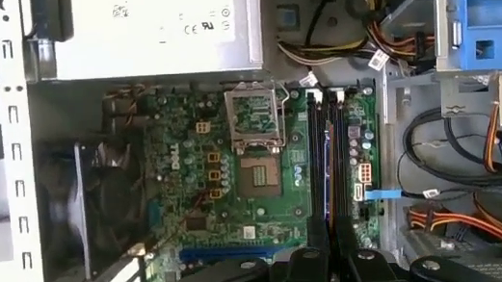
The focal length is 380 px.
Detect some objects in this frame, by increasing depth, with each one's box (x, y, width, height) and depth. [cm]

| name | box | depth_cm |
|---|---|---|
| black computer fan | [37, 140, 108, 139] | 25.4 |
| orange wire bundle | [103, 84, 44, 43] | 32.5 |
| orange wire bundle | [484, 102, 15, 71] | 32.7 |
| black cable bundle | [444, 117, 40, 48] | 36.3 |
| black cable bundle | [307, 93, 19, 125] | 37.1 |

